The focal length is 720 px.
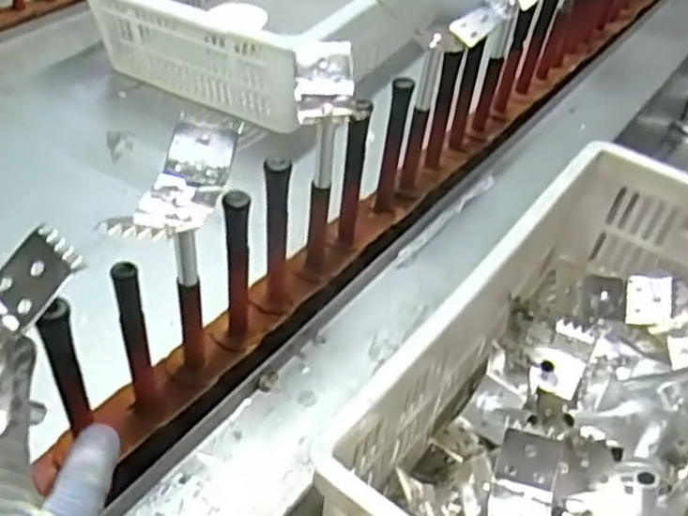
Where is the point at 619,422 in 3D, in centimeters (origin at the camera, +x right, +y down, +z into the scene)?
(21.8, 13.1, 58.0)

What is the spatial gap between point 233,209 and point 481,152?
1.313 feet

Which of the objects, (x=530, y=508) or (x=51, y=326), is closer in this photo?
(x=51, y=326)

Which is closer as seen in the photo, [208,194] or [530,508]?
[208,194]

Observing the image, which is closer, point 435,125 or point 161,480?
point 161,480

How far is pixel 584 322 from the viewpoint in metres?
0.71

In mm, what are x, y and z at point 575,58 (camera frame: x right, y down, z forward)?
(299, -257, 942)

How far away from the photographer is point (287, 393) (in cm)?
57.8

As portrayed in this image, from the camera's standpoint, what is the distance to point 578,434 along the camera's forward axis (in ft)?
1.83

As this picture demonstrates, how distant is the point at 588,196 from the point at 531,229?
14.5cm

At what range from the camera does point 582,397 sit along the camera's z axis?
64.9 cm

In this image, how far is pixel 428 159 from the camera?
0.76 metres

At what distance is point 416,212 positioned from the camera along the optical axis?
2.422 feet

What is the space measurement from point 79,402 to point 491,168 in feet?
1.70

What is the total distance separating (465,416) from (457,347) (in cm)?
9.4

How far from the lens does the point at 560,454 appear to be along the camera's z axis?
0.55 meters

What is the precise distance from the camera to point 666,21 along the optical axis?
105.4 centimetres

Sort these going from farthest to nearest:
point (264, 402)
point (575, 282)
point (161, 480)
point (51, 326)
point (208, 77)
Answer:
point (208, 77) > point (575, 282) > point (264, 402) > point (161, 480) > point (51, 326)

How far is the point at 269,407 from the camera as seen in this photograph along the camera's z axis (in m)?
0.56

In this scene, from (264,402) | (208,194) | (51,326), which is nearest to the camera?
(51,326)

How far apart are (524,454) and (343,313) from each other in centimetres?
19.2

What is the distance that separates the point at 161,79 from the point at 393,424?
56.5 cm

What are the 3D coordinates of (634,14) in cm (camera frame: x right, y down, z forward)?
(41.6, -35.0, 105.2)
